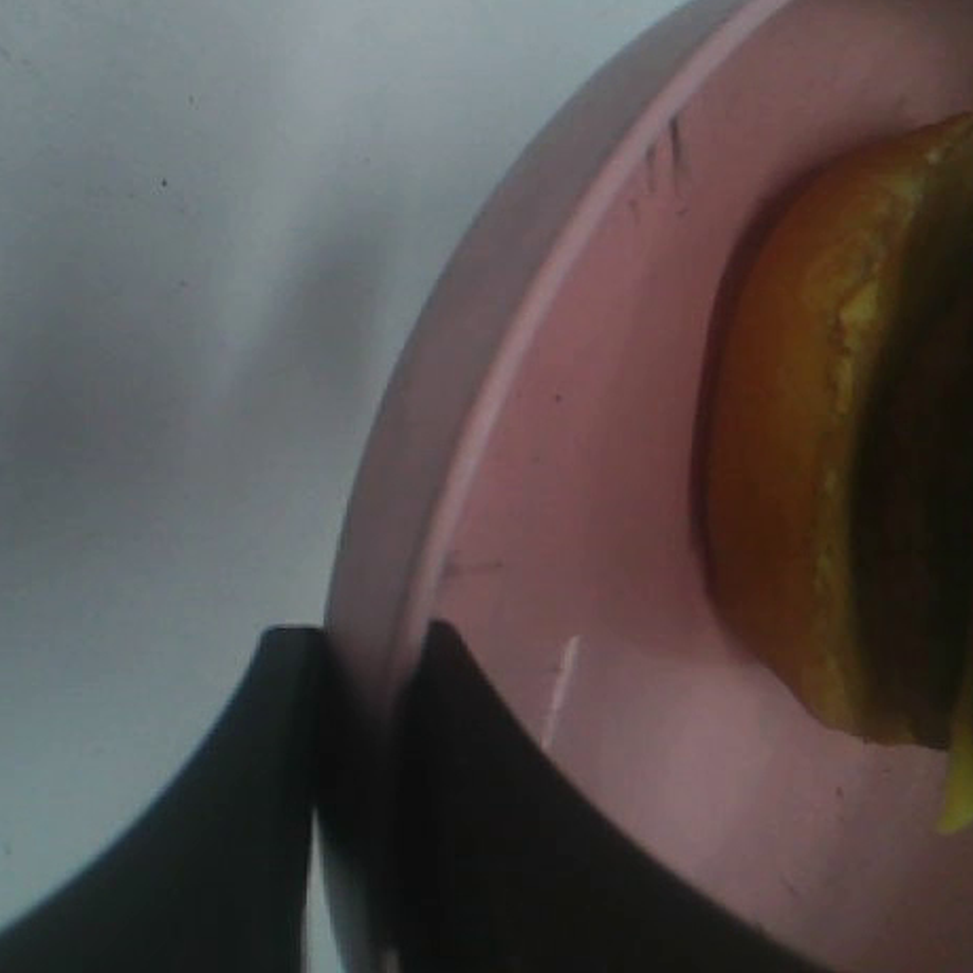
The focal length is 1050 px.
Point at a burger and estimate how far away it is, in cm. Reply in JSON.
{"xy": [861, 445], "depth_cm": 14.7}
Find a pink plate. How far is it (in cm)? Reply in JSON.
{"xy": [523, 489], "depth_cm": 14.5}
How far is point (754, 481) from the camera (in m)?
0.16
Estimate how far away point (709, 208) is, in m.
0.15
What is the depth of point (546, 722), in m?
0.15
